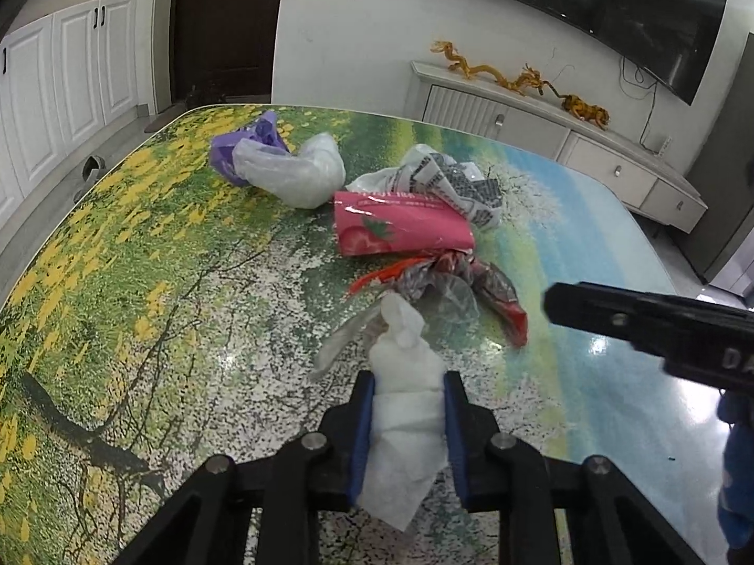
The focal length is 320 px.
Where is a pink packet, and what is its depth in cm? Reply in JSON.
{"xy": [371, 222], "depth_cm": 15.8}
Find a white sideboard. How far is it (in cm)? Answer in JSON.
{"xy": [441, 97], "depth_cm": 95.0}
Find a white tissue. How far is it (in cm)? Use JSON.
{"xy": [406, 457], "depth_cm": 9.4}
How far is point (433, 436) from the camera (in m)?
0.101
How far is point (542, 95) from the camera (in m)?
1.098
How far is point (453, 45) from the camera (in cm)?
100.7
